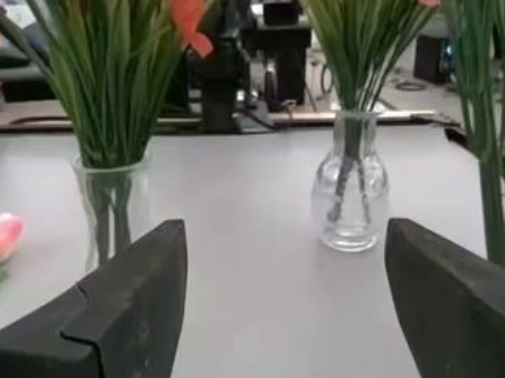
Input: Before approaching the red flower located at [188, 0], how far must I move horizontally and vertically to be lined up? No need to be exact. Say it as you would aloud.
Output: Three centimetres left, four centimetres up.
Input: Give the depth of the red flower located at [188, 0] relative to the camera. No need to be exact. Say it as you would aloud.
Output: Twenty-two centimetres.
